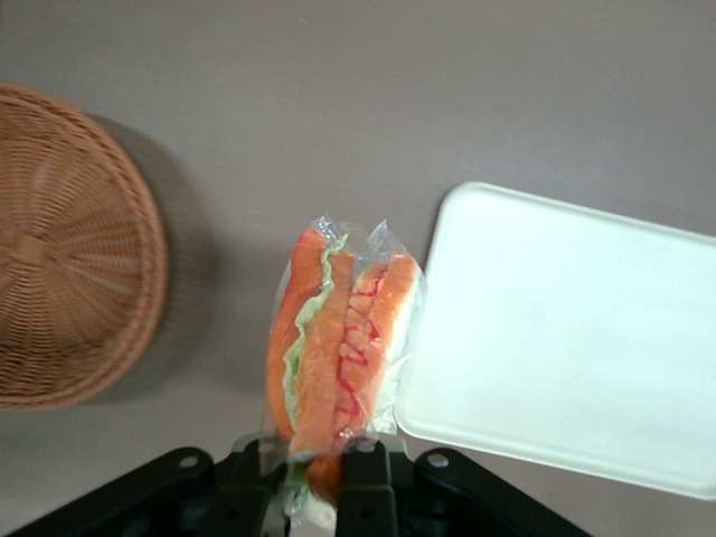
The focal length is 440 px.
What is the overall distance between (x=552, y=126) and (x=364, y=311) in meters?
0.35

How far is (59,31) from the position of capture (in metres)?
0.41

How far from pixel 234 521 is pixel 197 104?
41.3 cm

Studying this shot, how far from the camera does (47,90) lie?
41.2 cm

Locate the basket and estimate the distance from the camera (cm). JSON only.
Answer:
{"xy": [68, 245], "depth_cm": 41.7}

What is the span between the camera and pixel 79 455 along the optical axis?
1.549ft

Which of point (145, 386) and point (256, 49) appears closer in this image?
point (256, 49)

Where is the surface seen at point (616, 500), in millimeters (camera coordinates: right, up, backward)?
(279, -247, -470)

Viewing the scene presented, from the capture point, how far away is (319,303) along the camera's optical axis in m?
0.16

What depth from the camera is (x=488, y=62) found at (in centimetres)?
40.5

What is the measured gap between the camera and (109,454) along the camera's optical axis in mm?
471

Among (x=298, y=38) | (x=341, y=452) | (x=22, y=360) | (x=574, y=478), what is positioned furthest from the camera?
(x=574, y=478)

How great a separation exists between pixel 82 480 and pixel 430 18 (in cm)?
60.1

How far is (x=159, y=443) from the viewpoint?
0.47 m

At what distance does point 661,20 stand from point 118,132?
520 mm

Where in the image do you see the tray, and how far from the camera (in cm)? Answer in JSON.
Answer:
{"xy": [572, 336], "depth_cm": 44.2}

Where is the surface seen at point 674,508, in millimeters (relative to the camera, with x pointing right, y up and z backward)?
(341, -255, -471)

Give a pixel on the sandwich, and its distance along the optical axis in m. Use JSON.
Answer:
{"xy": [341, 348], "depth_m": 0.138}

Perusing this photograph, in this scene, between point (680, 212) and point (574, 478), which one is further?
point (574, 478)

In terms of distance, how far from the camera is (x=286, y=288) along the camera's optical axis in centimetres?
16.8
